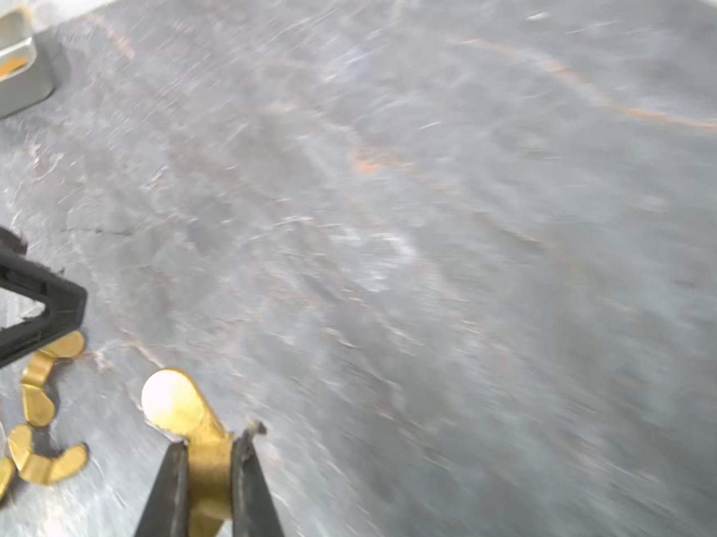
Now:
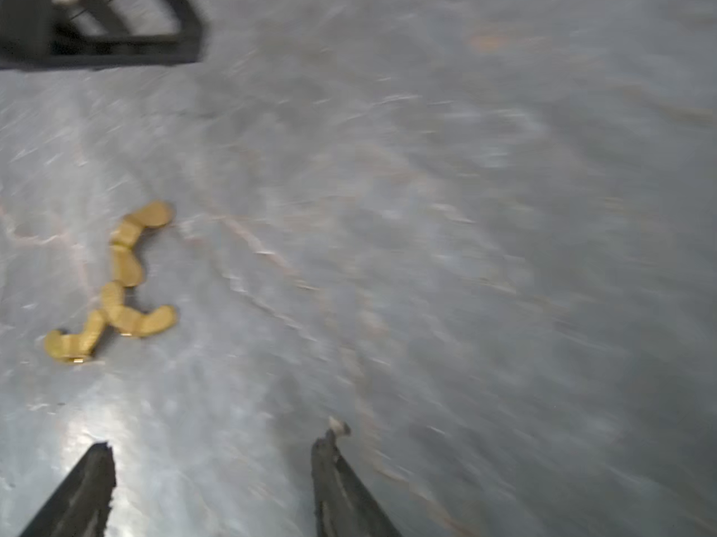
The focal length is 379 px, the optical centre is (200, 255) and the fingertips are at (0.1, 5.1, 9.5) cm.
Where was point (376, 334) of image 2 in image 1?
[274, 467]
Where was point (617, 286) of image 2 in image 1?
[475, 409]
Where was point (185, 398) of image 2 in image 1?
out of view
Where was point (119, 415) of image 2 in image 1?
out of view
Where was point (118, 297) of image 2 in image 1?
[28, 441]
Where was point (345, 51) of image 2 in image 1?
[249, 170]
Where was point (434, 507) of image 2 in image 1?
out of view
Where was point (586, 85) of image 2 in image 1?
[448, 210]
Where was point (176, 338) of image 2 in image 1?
[87, 479]
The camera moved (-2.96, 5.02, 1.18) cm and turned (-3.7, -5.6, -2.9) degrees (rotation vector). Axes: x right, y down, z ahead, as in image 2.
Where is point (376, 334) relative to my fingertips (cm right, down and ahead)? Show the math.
In image 1: (274, 467)
Lens distortion: small, but non-square pixels can throw off triangulation
Estimated depth ≈ 16.6 cm
Right of the camera ≈ 7.7 cm
Down from the camera ≈ 3.2 cm
Offset = (right, down, depth) − fingertips = (7.7, 3.2, 16.6) − (0.1, 5.1, 9.5) = (7.6, -1.9, 7.1) cm
Between the fingers? no
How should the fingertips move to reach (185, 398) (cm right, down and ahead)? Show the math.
In image 1: out of view, so can't triangulate
Estimated depth ≈ 17.3 cm
Right of the camera ≈ -0.7 cm
Down from the camera ≈ 6.1 cm
Offset = (right, down, depth) − fingertips = (-0.7, 6.1, 17.3) − (0.1, 5.1, 9.5) = (-0.8, 1.0, 7.8) cm
Between the fingers? no
